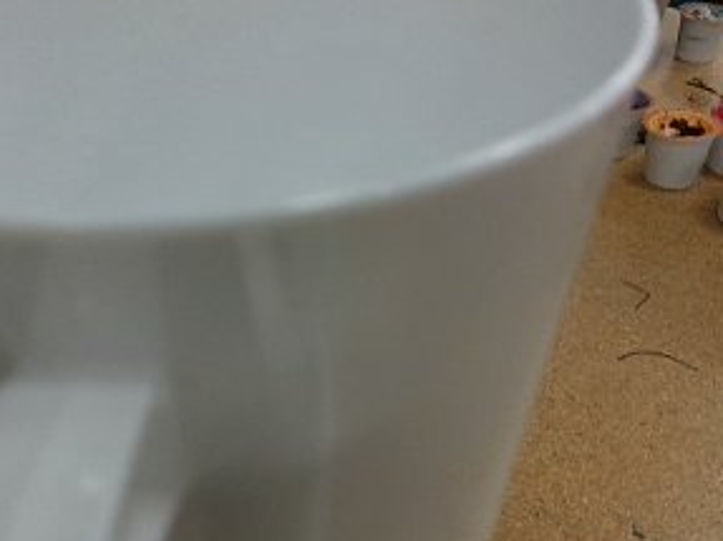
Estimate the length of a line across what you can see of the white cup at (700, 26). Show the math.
Real size ≈ 5.7 cm
Edge pixels: (696, 62), (703, 2)
Size in pixels = √((703 - 696)² + (62 - 2)²) = 60 px
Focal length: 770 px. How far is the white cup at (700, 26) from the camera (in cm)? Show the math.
Depth = focal length · real size / size in pixels = 770 · 5.7 / 60 = 73.2 cm
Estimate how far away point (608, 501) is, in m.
0.344
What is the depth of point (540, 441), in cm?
37.2
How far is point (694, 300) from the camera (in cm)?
45.3
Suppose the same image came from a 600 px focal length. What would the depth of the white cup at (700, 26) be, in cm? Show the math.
Depth = focal length · real size / size in pixels = 600 · 5.7 / 60 = 57.0 cm
